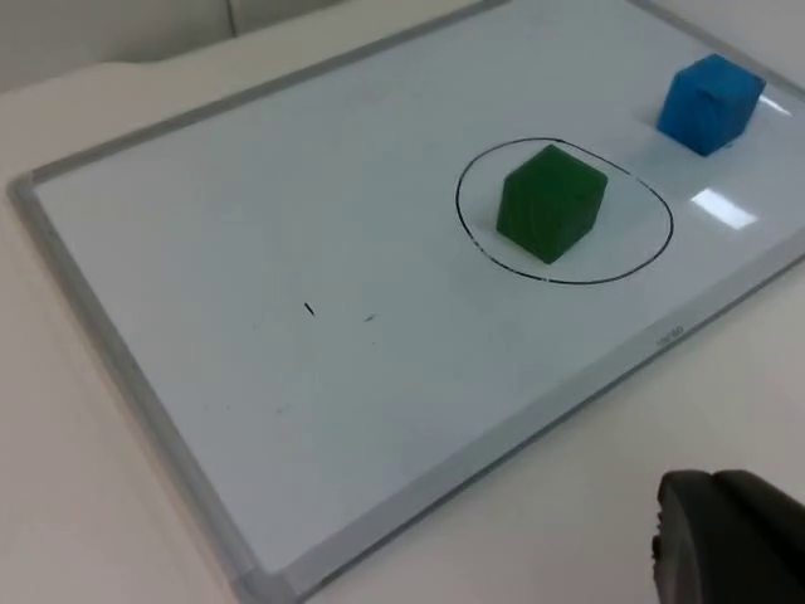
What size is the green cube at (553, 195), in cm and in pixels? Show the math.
Physical span ≈ 6.7 cm
Endpoints: (524, 247), (575, 157)
Span in the image = sqrt((575 - 524)^2 + (247 - 157)^2) = 103 px
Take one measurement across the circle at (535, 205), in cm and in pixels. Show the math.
Physical span ≈ 15.5 cm
Endpoints: (463, 171), (654, 261)
Span in the image = sqrt((654 - 463)^2 + (261 - 171)^2) = 211 px
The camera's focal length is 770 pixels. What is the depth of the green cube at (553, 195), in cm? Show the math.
Distance from the camera = focal length * physical span / span in the image = 770 * 6.7 / 103 = 50.1 cm
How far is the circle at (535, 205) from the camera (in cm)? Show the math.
Distance from the camera = focal length * physical span / span in the image = 770 * 15.5 / 211 = 56.6 cm
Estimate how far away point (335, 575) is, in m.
0.382
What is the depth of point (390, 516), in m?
0.402
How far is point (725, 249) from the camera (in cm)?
53.1
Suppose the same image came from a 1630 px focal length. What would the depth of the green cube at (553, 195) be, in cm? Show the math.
Distance from the camera = focal length * physical span / span in the image = 1630 * 6.7 / 103 = 106.0 cm
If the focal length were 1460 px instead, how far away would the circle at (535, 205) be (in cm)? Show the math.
Distance from the camera = focal length * physical span / span in the image = 1460 * 15.5 / 211 = 107.3 cm
